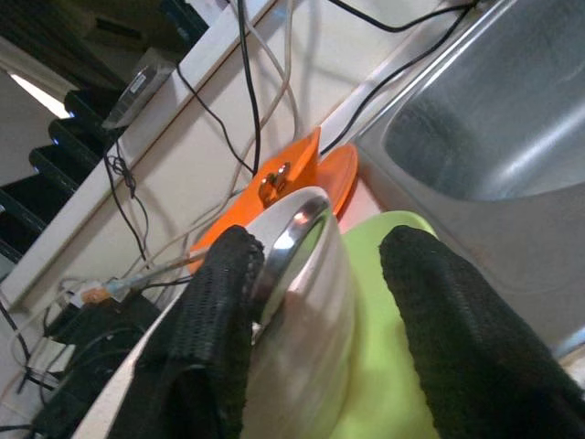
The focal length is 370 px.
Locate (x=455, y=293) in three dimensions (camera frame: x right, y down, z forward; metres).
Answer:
(0.030, 0.014, 0.069)

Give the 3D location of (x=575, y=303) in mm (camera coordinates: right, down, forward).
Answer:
(78, 23, 101)

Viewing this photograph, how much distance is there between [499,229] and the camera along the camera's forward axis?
0.15 metres

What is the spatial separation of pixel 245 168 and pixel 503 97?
0.37m

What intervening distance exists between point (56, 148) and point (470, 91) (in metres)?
0.66

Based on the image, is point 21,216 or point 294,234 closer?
point 294,234

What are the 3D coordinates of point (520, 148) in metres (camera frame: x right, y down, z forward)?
(0.279, -0.089, 0.448)

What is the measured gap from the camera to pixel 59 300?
627 mm

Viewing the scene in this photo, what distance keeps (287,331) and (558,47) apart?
1.680ft

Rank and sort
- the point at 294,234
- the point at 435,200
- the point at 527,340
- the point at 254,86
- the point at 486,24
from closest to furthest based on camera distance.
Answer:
1. the point at 527,340
2. the point at 294,234
3. the point at 435,200
4. the point at 486,24
5. the point at 254,86

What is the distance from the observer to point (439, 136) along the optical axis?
1.465ft

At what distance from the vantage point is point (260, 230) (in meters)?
0.23

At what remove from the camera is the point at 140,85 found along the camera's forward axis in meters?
0.47

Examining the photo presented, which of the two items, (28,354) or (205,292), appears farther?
(28,354)

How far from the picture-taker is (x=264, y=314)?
96 mm

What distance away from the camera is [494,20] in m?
0.43

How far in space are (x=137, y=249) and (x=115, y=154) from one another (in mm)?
177

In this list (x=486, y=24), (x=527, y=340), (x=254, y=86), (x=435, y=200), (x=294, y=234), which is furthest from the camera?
(x=254, y=86)

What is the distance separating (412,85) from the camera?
0.45 m

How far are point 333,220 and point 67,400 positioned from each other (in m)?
0.39

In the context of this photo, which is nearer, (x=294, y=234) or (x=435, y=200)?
(x=294, y=234)

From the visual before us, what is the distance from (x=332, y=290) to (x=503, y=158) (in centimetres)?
41.8

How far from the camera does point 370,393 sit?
0.14m
